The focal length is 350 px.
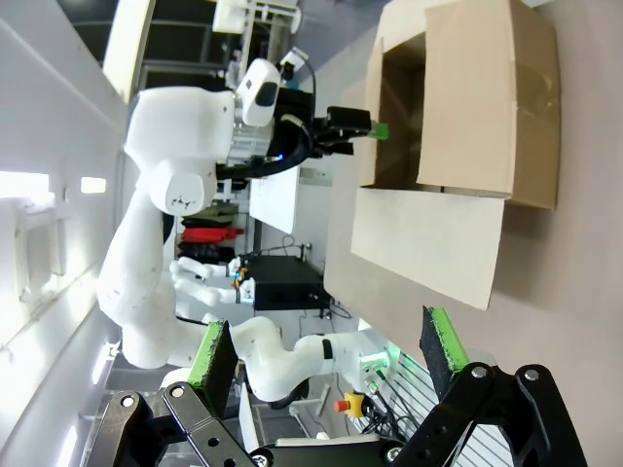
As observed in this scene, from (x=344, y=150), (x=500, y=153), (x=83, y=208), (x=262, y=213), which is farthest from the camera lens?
(x=83, y=208)

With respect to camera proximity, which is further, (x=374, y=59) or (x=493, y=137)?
(x=374, y=59)

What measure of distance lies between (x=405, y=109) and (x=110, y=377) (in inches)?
172.52

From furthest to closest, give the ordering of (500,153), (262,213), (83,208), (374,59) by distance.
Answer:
(83,208)
(262,213)
(374,59)
(500,153)

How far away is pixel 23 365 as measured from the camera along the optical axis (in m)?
1.768

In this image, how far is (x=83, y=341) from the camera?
3.042m

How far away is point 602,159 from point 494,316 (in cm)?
26.5

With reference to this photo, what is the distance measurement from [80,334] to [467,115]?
150.47 inches

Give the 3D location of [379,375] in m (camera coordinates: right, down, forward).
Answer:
(0.178, 0.358, 0.888)

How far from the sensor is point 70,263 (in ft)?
9.400

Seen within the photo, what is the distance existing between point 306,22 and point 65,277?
429.8 centimetres

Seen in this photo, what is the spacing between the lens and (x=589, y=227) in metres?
0.317

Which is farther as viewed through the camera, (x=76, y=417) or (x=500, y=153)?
(x=76, y=417)

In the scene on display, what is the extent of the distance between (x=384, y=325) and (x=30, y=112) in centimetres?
277.8

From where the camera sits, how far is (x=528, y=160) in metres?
0.325

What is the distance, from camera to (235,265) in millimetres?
2957

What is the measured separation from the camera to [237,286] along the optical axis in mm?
2741

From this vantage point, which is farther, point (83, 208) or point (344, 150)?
point (83, 208)

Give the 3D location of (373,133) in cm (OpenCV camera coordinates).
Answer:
(8.3, -14.5, 46.4)

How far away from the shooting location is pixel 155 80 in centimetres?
450.9

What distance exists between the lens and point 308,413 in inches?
130.67

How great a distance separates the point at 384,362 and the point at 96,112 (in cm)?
408.7

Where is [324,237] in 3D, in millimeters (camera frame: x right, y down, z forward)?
(110, -24, 3125)
